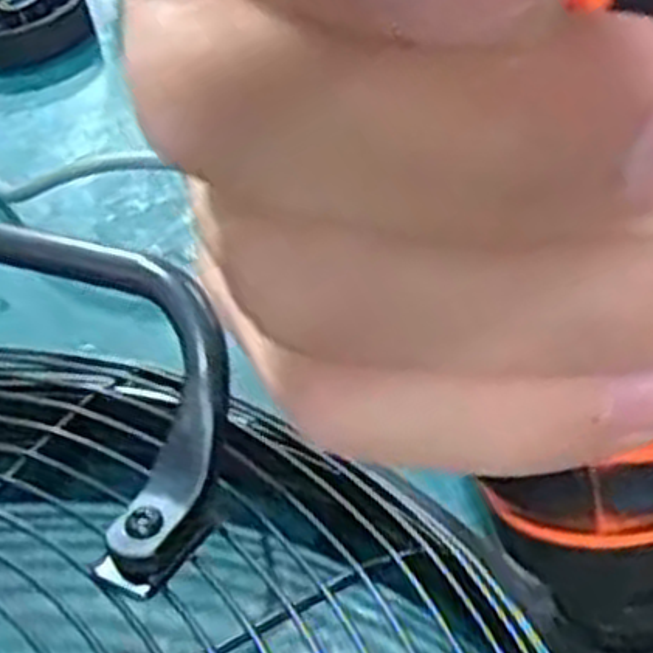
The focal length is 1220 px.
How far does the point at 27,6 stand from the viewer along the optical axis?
0.643 metres

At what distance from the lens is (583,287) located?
120 mm

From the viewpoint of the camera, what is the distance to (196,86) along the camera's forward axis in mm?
113

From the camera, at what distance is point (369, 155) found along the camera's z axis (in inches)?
4.46

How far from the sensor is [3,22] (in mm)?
640

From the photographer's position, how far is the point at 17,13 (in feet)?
2.099

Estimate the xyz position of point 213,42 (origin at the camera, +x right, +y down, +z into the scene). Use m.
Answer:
(-0.010, -0.026, 0.112)

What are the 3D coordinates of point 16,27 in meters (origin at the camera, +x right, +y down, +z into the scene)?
(-0.159, -0.153, 0.637)

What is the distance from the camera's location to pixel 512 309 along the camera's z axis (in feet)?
0.395

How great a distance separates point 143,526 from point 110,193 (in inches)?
11.13

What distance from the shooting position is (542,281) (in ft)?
0.392

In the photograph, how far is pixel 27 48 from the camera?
63.2cm

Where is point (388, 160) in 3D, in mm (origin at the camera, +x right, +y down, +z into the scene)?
(6, -15, 112)
